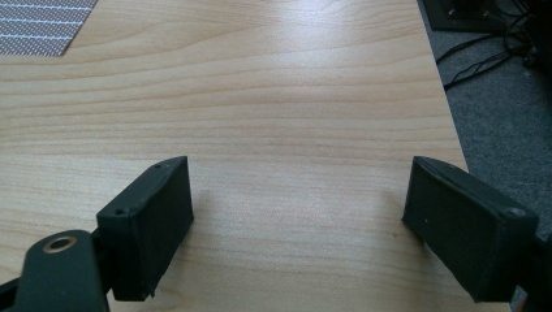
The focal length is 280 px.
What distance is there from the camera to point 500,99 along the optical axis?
39.65 inches

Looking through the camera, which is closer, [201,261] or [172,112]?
[201,261]

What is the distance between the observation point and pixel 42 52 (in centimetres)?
14.4

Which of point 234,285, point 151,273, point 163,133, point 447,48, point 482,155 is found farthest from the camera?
point 447,48

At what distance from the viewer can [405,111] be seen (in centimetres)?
12.5

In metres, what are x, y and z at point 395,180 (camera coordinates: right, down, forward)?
(0.046, 0.009, 0.109)

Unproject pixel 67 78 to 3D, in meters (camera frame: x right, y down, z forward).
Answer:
(-0.100, -0.037, 0.135)

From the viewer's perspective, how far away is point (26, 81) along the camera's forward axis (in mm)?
134

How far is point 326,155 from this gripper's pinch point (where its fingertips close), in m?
0.014

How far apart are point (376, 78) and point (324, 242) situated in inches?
3.25

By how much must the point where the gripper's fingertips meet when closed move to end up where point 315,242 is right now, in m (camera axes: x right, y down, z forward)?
(0.005, 0.024, -0.014)

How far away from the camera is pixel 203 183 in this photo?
10.9 cm

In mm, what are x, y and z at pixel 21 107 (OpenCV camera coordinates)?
(-115, -22, 127)

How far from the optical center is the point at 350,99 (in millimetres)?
128

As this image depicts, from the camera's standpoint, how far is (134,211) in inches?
2.39

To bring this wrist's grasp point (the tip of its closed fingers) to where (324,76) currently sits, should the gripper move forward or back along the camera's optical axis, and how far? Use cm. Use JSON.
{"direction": "forward", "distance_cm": 2.3}

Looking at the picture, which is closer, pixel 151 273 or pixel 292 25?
pixel 151 273

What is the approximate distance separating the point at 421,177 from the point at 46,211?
129 millimetres

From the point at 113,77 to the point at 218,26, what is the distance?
0.195 feet

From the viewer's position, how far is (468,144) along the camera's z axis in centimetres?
91.3

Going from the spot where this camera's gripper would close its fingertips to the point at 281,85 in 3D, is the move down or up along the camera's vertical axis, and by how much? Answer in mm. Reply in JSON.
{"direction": "up", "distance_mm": 40}

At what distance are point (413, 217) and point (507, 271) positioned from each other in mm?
34

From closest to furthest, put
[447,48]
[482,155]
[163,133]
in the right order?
1. [163,133]
2. [482,155]
3. [447,48]

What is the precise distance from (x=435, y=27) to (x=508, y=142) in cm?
56.7

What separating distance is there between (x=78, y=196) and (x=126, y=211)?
0.062 m

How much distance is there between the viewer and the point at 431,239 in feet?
0.254

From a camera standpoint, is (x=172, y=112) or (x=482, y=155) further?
(x=482, y=155)
